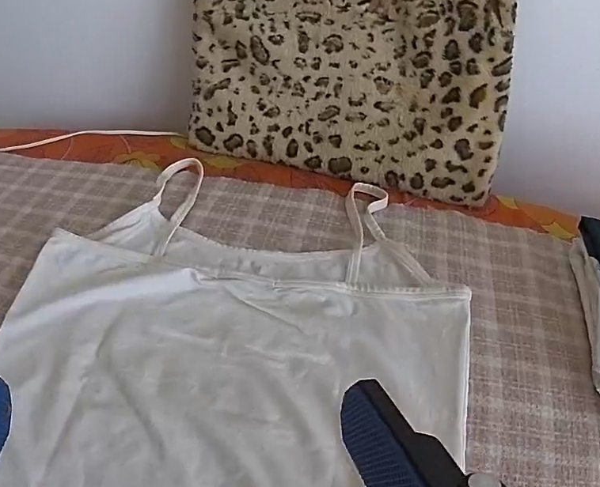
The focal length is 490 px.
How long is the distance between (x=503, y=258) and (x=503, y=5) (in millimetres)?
252

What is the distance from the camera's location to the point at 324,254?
438 mm

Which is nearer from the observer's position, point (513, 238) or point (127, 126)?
point (513, 238)

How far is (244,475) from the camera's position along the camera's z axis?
0.883 feet

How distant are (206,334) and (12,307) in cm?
16.3

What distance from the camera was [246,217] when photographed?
0.474 meters

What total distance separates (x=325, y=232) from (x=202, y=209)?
124 millimetres

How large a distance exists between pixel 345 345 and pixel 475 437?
0.119 m

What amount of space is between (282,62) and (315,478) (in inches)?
16.39

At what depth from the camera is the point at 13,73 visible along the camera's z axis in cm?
65.5

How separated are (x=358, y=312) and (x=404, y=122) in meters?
0.236

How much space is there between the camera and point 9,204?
1.548 ft

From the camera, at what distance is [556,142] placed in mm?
567

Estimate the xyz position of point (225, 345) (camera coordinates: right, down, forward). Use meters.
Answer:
(-0.052, 0.074, 0.345)

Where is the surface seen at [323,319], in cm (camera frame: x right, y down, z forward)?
(1.9, 5.7, 37.2)

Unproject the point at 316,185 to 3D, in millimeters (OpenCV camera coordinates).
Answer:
(19, -64, 539)

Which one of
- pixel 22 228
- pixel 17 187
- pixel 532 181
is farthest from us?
pixel 532 181

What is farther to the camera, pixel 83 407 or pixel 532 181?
pixel 532 181

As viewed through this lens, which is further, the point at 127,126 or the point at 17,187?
the point at 127,126

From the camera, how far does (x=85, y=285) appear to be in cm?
37.0

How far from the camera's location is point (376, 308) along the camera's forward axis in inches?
15.14

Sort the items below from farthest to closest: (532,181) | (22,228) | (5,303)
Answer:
(532,181)
(22,228)
(5,303)

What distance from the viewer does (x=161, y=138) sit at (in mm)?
602
